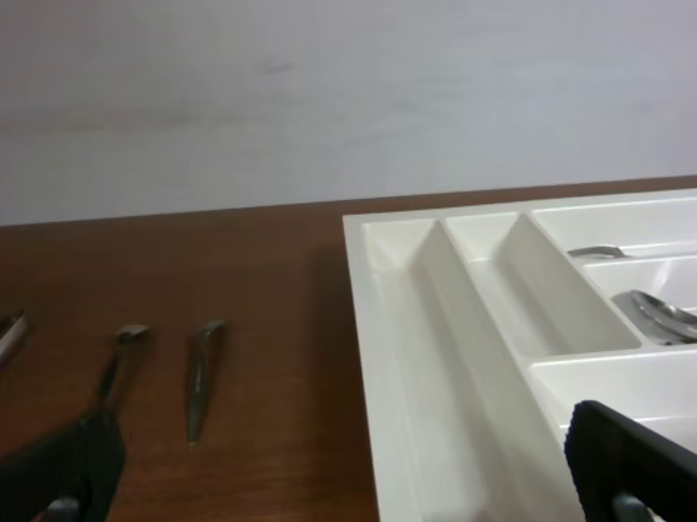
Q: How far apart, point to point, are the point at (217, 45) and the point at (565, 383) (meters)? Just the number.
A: 0.485
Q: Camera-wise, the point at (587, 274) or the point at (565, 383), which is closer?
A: point at (565, 383)
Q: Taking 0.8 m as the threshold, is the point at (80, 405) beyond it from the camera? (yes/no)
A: No.
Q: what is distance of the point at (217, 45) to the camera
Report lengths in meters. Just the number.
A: 0.525
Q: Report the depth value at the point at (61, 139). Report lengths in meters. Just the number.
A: 0.559
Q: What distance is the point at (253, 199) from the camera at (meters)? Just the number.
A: 0.611
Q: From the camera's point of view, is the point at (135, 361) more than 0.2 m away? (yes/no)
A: Yes.
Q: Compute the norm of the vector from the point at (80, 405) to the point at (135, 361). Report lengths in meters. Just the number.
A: 0.049
